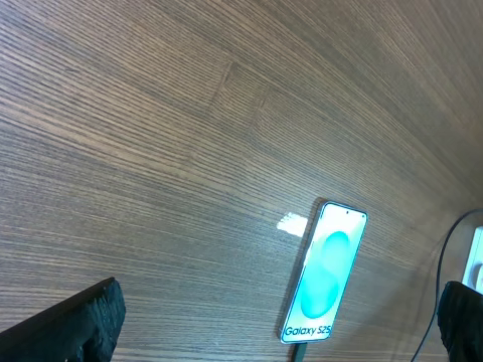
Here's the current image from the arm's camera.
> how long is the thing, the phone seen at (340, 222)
5.7 inches
